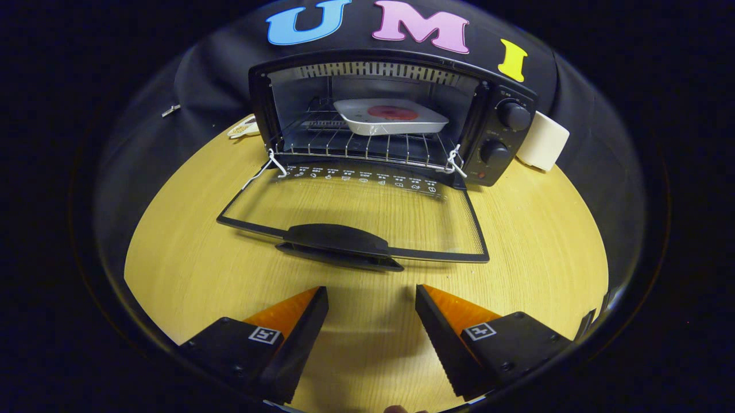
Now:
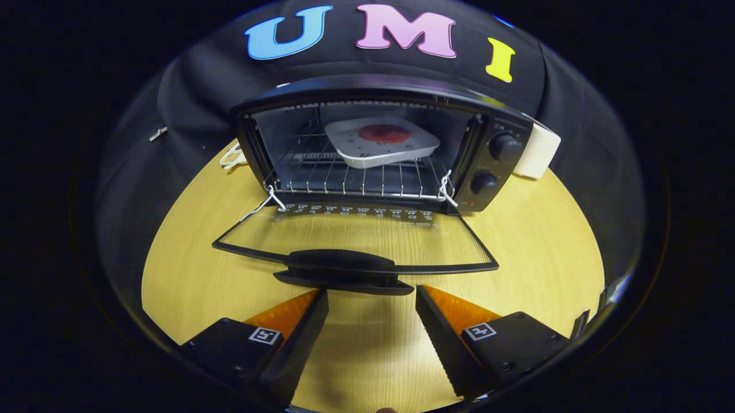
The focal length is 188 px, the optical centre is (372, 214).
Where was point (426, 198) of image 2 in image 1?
[433, 168]
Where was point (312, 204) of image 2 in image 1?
[313, 166]
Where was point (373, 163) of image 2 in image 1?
[379, 131]
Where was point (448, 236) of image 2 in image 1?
[454, 212]
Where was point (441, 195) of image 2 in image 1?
[449, 166]
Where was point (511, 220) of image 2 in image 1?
[519, 207]
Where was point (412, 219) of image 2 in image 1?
[414, 190]
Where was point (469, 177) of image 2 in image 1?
[478, 143]
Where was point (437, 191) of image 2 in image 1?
[445, 162]
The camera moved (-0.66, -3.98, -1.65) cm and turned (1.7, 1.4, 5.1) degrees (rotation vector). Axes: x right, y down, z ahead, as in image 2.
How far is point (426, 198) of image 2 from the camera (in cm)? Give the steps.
Same point in image 1: (433, 168)
Lens distortion: too large to triangulate
Estimated depth ~ 23.2 cm
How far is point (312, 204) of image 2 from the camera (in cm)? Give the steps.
Same point in image 1: (313, 166)
Lens distortion: too large to triangulate
Estimated depth ~ 26.9 cm
